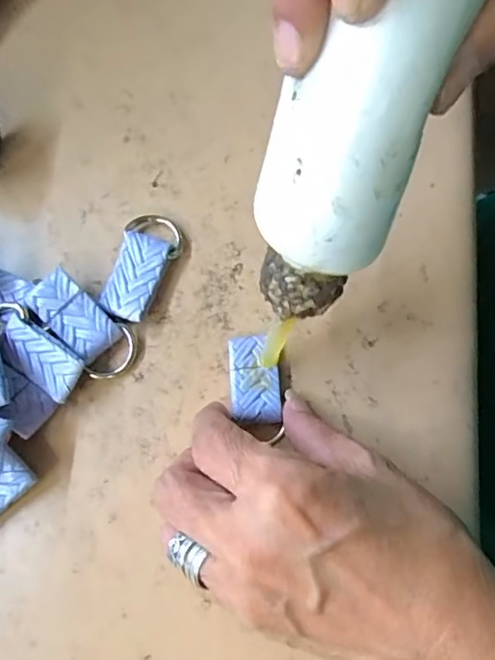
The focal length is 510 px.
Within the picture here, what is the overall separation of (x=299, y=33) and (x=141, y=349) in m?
0.128

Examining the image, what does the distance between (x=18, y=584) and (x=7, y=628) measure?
0.054 ft

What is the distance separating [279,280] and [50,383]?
4.01 inches

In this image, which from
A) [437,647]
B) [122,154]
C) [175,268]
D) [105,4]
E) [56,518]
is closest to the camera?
[437,647]

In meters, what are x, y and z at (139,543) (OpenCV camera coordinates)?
(-0.043, 0.084, 0.192)

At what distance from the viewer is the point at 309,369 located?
0.702 feet

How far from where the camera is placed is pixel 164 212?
0.247 m

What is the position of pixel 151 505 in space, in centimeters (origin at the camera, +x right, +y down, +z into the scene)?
(-3.8, 7.1, 19.7)

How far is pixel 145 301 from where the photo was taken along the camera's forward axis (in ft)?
0.737

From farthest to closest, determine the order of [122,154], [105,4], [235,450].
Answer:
[105,4], [122,154], [235,450]

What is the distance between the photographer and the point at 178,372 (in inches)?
8.59

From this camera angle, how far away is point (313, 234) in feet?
0.522

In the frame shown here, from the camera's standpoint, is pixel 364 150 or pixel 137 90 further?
pixel 137 90

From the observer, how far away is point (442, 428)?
19.7 cm

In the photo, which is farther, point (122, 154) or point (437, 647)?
point (122, 154)

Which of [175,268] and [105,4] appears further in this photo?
[105,4]

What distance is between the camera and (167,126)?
0.866 ft

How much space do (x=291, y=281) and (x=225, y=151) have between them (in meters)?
0.101

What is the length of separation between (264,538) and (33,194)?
19.6cm

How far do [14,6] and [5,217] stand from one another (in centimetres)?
10.9

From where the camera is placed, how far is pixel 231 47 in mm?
279

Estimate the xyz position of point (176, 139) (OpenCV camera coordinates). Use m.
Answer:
(-0.031, -0.083, 0.261)

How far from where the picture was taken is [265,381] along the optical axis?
20.7 cm
